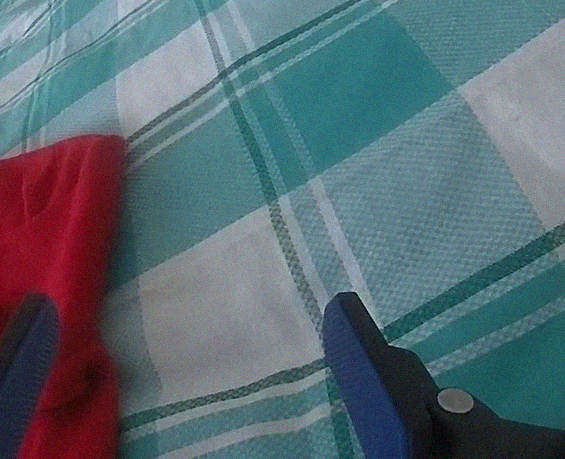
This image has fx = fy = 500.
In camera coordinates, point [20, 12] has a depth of 23.6 inches.
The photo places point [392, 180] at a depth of 7.9 inches.
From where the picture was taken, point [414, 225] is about 7.5 inches away.
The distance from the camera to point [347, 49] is 9.6 inches.
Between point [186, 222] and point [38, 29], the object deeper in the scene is point [38, 29].
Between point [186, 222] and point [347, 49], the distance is 4.7 inches.
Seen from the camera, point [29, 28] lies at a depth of 20.9 inches.
